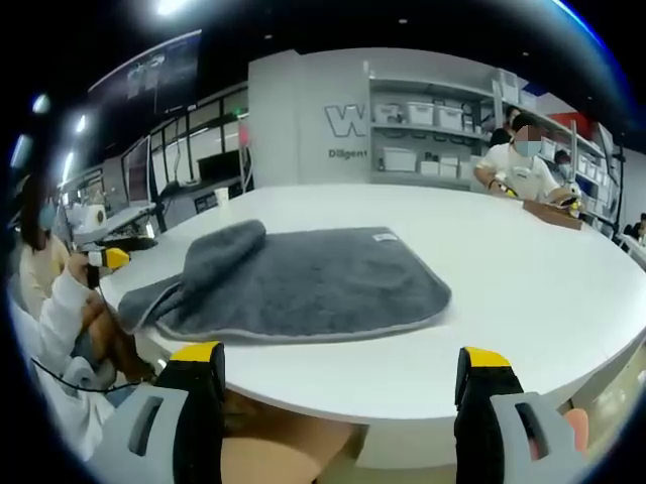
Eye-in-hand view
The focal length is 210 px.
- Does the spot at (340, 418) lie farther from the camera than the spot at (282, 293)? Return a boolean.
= False
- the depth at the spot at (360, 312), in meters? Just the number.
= 0.261
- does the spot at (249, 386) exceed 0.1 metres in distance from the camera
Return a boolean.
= True
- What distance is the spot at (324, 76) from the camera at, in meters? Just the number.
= 2.153
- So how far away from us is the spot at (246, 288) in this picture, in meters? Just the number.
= 0.308
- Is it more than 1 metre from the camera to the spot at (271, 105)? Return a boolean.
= True
